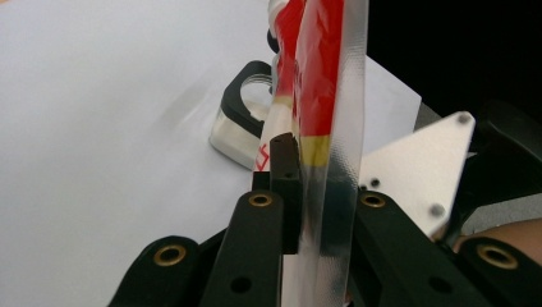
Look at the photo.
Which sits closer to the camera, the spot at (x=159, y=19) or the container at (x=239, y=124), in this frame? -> The container at (x=239, y=124)
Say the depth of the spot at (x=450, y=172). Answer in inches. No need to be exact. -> Approximately 5 in
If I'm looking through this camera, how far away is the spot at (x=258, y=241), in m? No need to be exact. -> Approximately 0.06 m
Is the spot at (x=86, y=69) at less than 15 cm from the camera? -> Nope
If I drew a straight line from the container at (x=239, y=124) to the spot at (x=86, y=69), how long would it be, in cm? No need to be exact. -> Approximately 19 cm
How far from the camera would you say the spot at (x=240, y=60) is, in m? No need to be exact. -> Approximately 0.38 m
